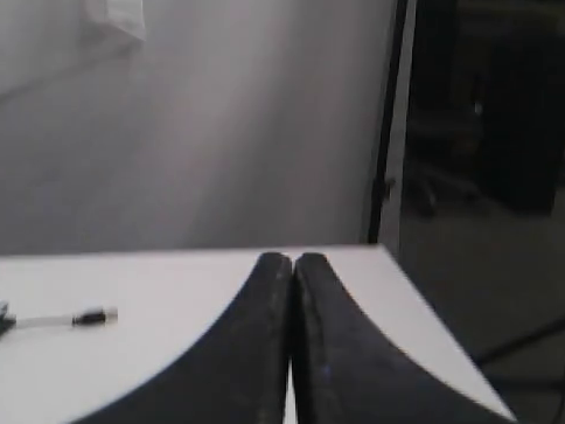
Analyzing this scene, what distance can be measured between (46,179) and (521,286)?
55.70 inches

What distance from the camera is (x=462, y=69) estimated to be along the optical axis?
2.16 m

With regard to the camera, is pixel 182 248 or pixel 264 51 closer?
pixel 264 51

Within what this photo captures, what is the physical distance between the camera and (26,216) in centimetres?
95.4

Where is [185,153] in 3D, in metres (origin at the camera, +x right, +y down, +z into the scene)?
(-0.164, -0.098, 0.961)

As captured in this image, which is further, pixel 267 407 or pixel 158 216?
pixel 158 216

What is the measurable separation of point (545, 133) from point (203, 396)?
90.74 inches

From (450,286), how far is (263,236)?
0.90 metres

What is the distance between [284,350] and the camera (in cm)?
8.4

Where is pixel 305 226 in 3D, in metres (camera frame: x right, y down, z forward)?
(0.041, 0.025, 1.051)

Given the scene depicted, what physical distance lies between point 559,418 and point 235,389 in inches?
54.87

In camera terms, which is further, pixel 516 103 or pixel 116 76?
pixel 516 103

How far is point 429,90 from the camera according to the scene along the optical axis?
2.16m

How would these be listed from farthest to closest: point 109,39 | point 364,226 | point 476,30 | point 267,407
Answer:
point 476,30
point 364,226
point 109,39
point 267,407

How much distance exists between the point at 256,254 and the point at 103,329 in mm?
230

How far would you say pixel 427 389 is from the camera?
0.224 feet

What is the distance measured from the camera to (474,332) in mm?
1527

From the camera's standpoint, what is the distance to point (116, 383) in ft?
1.59

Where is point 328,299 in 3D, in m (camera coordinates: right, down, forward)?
(0.007, 0.014, 0.095)

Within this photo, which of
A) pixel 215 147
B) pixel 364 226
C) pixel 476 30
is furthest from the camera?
pixel 476 30

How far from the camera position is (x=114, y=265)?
678 mm

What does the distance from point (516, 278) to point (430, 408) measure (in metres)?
1.91

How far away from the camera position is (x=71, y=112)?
90.6 cm
